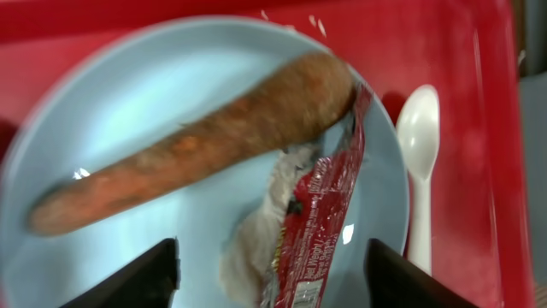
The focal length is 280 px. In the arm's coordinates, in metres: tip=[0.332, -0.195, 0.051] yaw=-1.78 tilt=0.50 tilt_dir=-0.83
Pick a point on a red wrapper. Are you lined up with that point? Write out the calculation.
Red wrapper: at (320, 223)
Where the gripper would land: (241, 212)
Gap right in the picture ≈ 0.026 m
Gap up in the picture ≈ 0.004 m
Picture right, in the arm's axes = (cos(yaw), sin(yaw)) = (cos(-1.78), sin(-1.78)) = (-0.208, -0.978)
Picture up, in the arm's axes = (-sin(yaw), cos(yaw)) = (0.978, -0.208)
Move = gap right · picture right + gap up · picture up = 0.026 · (-0.208, -0.978) + 0.004 · (0.978, -0.208) = (-0.001, -0.026) m
Target = tip + move = (0.332, -0.195) + (-0.001, -0.026) = (0.331, -0.221) m
Length of the move = √((-0.001)² + (-0.026)²) = 0.026 m
Lined up (within 0.02 m)? 0.026 ≥ 0.02, so no
